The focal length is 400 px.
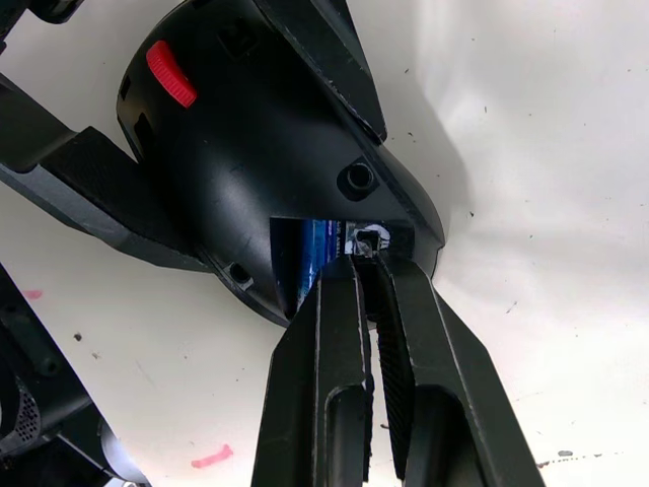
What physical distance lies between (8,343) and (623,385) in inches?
12.71

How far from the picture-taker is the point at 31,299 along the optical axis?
0.159 meters

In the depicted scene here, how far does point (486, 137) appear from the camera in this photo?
0.356ft

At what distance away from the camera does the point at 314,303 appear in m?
0.079

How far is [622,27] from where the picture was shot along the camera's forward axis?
0.095 m

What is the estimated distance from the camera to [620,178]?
4.09 inches

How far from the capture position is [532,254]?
0.114 metres

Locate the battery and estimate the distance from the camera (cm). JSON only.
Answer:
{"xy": [308, 259], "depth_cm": 11.0}

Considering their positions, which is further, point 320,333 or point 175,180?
point 175,180

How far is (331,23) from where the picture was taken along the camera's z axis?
3.25 inches

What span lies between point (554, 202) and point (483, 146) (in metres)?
0.026

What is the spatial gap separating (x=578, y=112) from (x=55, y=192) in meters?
0.132

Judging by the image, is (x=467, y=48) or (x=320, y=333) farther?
(x=467, y=48)

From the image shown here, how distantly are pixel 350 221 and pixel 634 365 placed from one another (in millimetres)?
99

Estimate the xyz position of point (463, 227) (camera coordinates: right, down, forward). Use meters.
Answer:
(0.043, -0.003, 0.116)

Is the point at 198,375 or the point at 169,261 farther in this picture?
the point at 198,375

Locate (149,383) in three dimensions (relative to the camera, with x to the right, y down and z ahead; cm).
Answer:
(-7.1, 6.1, 16.0)

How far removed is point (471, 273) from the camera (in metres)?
0.119
